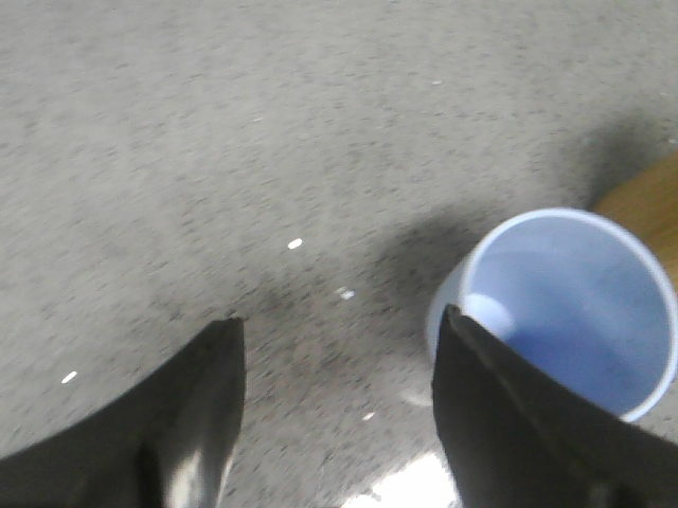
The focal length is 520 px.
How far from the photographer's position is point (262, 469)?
0.255 m

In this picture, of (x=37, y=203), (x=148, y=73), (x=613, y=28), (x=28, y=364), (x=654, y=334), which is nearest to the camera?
(x=654, y=334)

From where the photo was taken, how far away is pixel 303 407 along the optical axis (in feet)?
0.867

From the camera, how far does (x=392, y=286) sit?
286 millimetres

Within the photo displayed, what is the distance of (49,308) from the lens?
0.266 m

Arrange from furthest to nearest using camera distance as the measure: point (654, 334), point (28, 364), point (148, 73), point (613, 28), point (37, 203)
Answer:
point (613, 28), point (148, 73), point (37, 203), point (28, 364), point (654, 334)

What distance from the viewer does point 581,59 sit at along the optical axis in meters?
0.340

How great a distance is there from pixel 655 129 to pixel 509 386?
31.3 cm

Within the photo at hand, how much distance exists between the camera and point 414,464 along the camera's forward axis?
26.2 centimetres

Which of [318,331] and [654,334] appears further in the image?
[318,331]

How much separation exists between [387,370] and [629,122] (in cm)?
22.0

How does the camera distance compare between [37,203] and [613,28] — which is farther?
[613,28]

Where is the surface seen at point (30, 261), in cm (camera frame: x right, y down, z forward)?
(-16.1, 1.6, 27.2)

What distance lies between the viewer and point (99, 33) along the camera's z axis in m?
0.312

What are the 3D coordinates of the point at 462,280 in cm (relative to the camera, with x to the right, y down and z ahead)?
(4.5, 1.8, 18.9)

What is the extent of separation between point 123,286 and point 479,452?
0.743 feet

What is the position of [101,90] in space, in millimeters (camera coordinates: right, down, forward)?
(-138, -81, 302)

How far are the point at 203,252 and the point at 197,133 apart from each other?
0.232 ft

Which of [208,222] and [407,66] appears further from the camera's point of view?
[407,66]

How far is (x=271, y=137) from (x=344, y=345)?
12.7 centimetres

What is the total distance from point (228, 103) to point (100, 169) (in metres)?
0.081

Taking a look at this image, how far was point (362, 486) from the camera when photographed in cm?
25.7

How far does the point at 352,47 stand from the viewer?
0.327 meters
